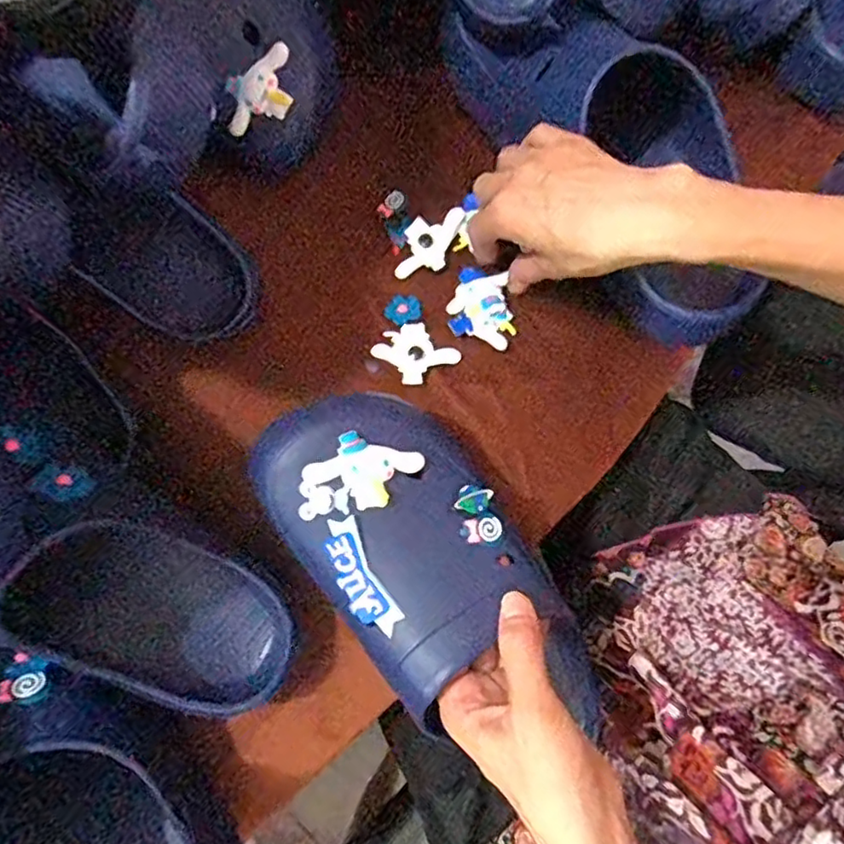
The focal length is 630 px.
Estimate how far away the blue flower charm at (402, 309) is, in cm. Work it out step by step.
Endpoints: (383, 311), (422, 311)
Physical span ≈ 2.8 cm
Apparent span = 422 - 383 = 39 px
Depth = focal length × physical span / apparent span = 630 × 2.8 / 39 = 45.2 cm
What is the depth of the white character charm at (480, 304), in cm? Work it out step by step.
Endpoints: (501, 272), (500, 352)
Physical span ≈ 5.5 cm
Apparent span = √((501 - 500)² + (352 - 272)²) = 80 px
Depth = focal length × physical span / apparent span = 630 × 5.5 / 80 = 43.3 cm
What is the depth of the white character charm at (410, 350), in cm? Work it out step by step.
Endpoints: (370, 351), (461, 358)
Physical span ≈ 6.3 cm
Apparent span = √((461 - 370)² + (358 - 351)²) = 91 px
Depth = focal length × physical span / apparent span = 630 × 6.3 / 91 = 43.6 cm
